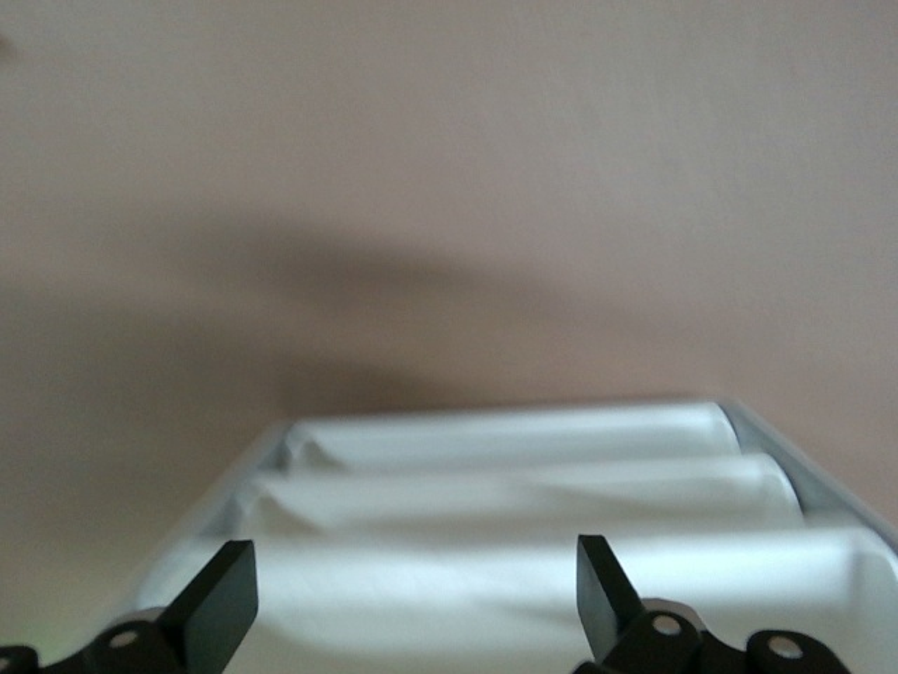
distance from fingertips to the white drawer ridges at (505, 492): 10 centimetres.
